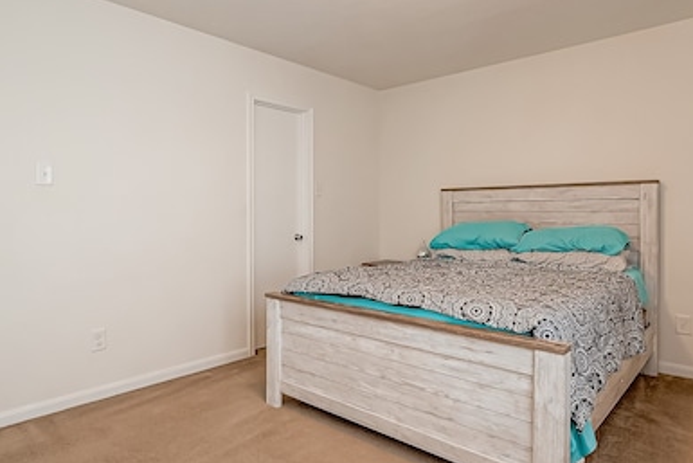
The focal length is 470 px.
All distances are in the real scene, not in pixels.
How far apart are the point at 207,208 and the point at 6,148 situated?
1.24m

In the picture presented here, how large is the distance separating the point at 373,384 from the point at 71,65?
2350 millimetres

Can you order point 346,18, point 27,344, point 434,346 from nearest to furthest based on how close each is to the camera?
point 434,346, point 27,344, point 346,18

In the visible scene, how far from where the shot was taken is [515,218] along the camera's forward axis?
3.80 meters

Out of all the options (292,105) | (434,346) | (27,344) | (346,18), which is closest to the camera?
(434,346)

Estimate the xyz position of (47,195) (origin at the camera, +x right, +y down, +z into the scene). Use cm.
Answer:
(-163, -20, 242)

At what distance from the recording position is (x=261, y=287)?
12.0 feet

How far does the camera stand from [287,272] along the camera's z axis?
391cm

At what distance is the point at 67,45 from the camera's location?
247 centimetres

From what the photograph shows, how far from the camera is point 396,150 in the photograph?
182 inches

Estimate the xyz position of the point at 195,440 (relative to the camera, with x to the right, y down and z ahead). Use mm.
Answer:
(-731, 994, 2210)

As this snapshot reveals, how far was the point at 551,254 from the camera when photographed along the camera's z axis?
126 inches

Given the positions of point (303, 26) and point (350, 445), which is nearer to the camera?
point (350, 445)

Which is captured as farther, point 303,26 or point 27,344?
point 303,26

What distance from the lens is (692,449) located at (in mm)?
2248

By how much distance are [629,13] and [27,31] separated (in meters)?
3.49

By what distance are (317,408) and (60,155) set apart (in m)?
1.96

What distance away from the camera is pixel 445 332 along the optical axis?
6.31 feet

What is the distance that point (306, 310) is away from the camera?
2448 millimetres

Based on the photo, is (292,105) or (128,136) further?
(292,105)

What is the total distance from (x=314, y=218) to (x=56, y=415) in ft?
7.64

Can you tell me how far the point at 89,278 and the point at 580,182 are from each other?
11.2 ft

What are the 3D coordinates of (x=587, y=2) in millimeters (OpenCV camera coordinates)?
(1397, -1342, 2806)
